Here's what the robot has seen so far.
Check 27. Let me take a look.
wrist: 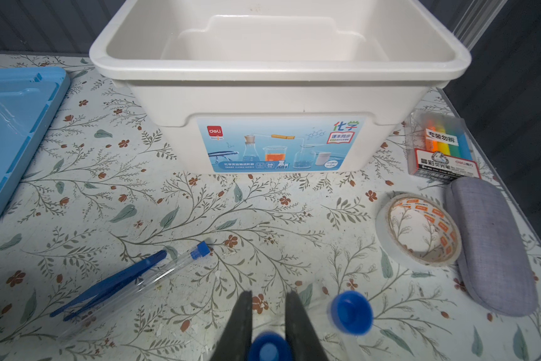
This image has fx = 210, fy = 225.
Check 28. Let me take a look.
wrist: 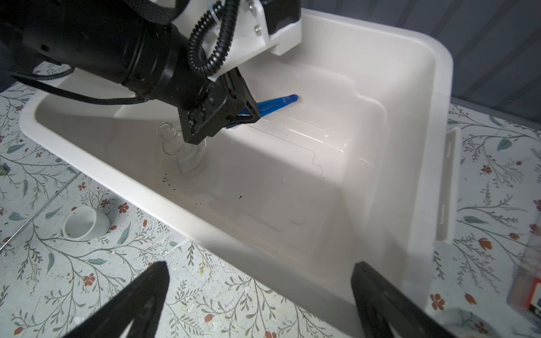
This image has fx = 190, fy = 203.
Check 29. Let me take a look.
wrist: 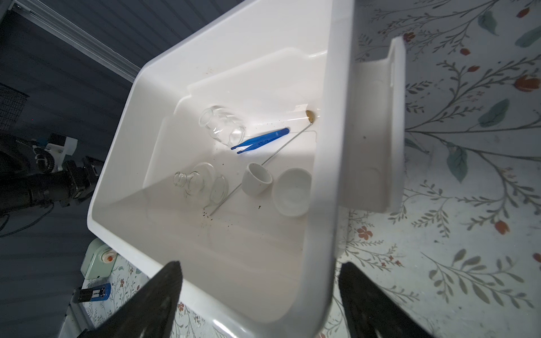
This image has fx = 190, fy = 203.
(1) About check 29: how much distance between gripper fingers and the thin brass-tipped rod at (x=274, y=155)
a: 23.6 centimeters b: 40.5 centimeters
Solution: a
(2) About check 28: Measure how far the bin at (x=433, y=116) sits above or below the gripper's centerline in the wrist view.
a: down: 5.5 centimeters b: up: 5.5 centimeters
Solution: b
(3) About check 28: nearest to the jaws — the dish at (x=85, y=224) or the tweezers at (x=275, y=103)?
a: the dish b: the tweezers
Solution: b
